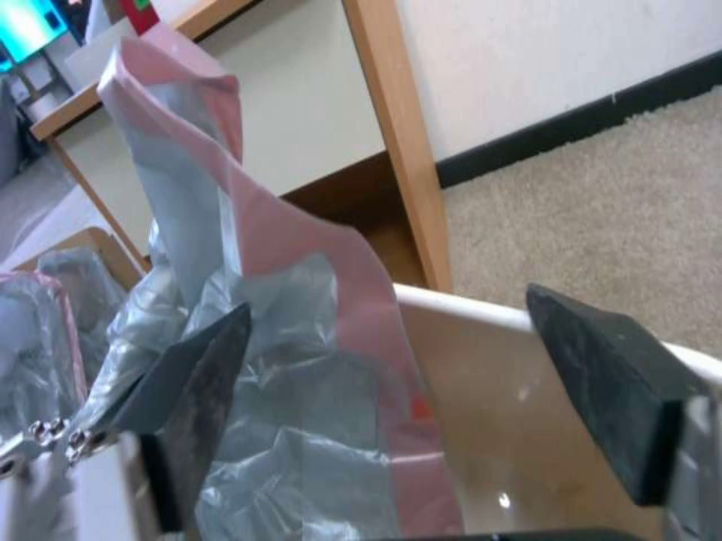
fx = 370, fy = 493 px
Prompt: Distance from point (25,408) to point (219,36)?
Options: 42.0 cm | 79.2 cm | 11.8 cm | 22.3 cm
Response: 79.2 cm

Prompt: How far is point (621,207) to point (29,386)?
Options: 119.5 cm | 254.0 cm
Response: 119.5 cm

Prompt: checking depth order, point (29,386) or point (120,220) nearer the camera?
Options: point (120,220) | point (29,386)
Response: point (120,220)

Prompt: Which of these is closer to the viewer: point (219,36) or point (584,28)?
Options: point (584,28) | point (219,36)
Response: point (219,36)

